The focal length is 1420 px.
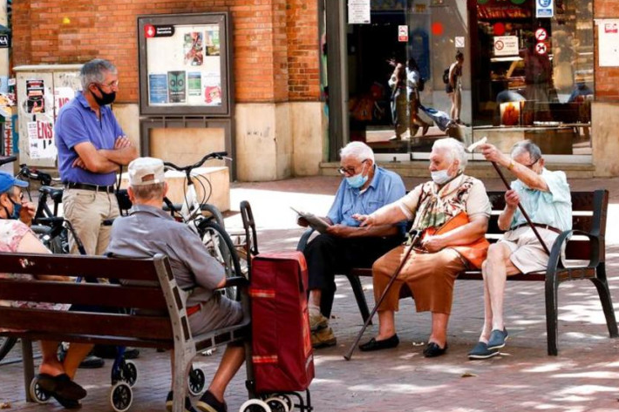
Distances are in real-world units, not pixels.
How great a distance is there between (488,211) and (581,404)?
1.99 m

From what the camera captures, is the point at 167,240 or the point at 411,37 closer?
the point at 167,240

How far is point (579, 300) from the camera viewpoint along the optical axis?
33.7 feet

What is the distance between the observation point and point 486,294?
28.2 ft

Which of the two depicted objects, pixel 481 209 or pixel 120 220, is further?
pixel 481 209

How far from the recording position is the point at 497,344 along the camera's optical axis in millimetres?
8371

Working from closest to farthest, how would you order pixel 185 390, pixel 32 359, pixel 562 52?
pixel 185 390, pixel 32 359, pixel 562 52

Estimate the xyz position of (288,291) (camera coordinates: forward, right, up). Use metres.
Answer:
(6.82, -0.10, -0.41)

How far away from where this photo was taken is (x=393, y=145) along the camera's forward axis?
66.9 feet

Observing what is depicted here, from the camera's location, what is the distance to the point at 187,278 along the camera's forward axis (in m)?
6.99

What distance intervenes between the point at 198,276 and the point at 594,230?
3.05 meters

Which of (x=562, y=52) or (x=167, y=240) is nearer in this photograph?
(x=167, y=240)

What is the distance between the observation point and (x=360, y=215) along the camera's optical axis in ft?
29.9

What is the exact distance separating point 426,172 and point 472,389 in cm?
1201

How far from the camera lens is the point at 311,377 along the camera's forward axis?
6964 millimetres

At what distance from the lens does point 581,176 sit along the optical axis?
60.0 feet

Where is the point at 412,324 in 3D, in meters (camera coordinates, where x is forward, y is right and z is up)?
(9.68, 0.70, -0.81)

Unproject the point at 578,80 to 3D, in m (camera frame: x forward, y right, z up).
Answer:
(18.71, 3.53, 1.65)

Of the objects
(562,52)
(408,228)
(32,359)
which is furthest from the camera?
(562,52)

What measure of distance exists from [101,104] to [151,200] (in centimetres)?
219

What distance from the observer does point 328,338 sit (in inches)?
351

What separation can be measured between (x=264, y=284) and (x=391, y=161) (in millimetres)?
13448

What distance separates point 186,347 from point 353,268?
2610mm
